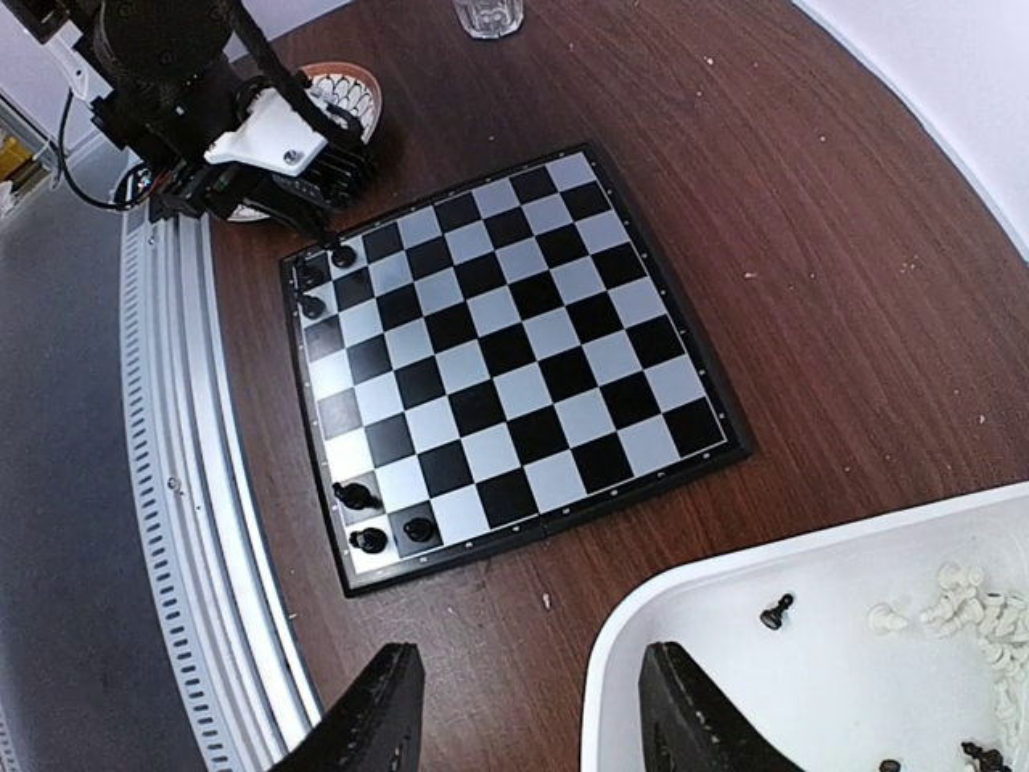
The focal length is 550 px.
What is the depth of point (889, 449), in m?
0.33
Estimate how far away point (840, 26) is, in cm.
46.3
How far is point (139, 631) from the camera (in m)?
0.35
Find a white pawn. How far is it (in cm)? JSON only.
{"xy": [885, 620], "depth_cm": 28.6}
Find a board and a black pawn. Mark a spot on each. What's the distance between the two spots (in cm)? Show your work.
Board: pixel (508, 373), depth: about 36.3 cm
Black pawn: pixel (370, 539), depth: about 33.1 cm
Offset across the image: about 13.8 cm
Depth offset = 36.3 - 33.1 = 3.2 cm
Total distance = sqrt(offset across the image^2 + depth offset^2) = sqrt(13.8^2 + 3.2^2) = 14.2 cm
